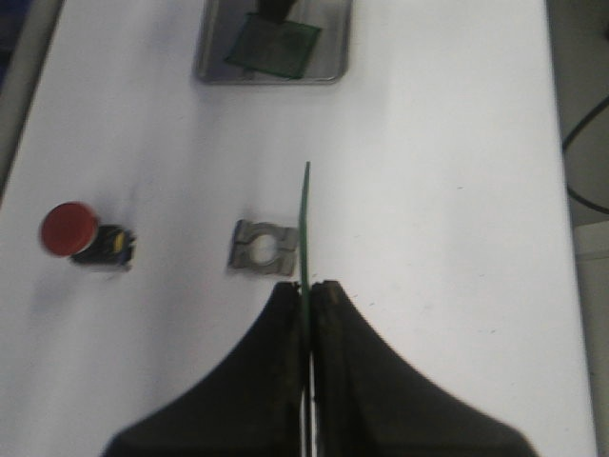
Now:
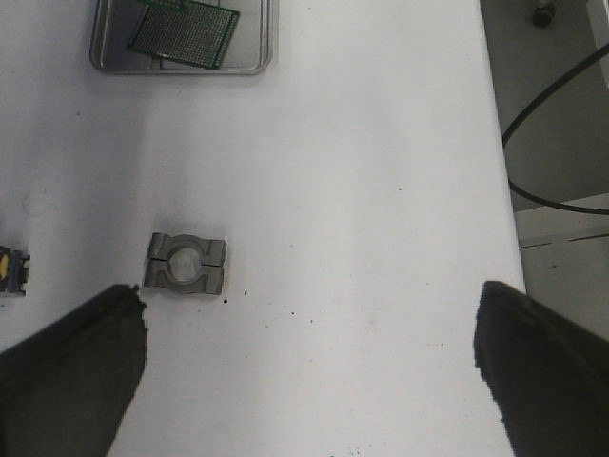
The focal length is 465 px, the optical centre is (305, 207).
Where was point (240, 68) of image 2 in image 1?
[319, 78]
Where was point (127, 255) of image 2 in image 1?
[216, 237]
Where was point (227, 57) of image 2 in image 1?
[309, 69]
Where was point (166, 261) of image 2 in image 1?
[248, 244]
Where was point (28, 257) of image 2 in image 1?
[134, 237]
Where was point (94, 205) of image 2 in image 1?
[191, 193]
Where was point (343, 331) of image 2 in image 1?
[401, 316]
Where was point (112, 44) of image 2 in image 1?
[211, 58]
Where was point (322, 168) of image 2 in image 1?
[388, 170]
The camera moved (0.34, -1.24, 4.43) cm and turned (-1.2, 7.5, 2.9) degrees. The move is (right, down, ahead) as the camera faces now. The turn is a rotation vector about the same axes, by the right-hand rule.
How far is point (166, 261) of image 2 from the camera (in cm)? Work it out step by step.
Same point in image 1: (248, 244)
Lens distortion: small
Without the rotation = (248, 244) rotated by (1.2, -7.5, -2.9) degrees = (187, 239)
Parallax in y = 239 − 261 = -22 px
Pixels from centre = 239 − 207 = 32 px
Depth = (focal length × move down − pixels from centre × move ahead) ÷ parallax = (465 × (-1.24) − 32 × 4.43) ÷ (-22) = (-576.6 − 141.76) ÷ (-22) = -718.36 ÷ (-22) = 32.7 cm
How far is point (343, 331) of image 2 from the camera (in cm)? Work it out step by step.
Same point in image 1: (401, 316)
Lens distortion: small
Without the rotation = (401, 316) rotated by (1.2, -7.5, -2.9) degrees = (344, 300)
Parallax in y = 300 − 331 = -31 px
Pixels from centre = 300 − 207 = 93 px
Depth = (focal length × move down − pixels from centre × move ahead) ÷ parallax = (465 × (-1.24) − 93 × 4.43) ÷ (-31) = (-576.6 − 411.99) ÷ (-31) = -988.59 ÷ (-31) = 31.9 cm
